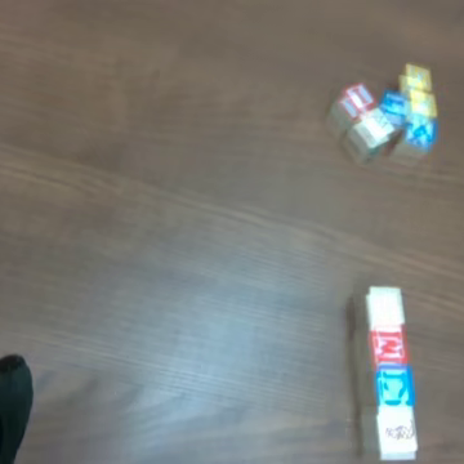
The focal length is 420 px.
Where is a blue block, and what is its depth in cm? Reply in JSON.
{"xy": [395, 378], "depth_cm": 32.2}
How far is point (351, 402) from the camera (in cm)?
33.7
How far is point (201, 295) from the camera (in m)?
0.34
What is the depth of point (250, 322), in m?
0.34
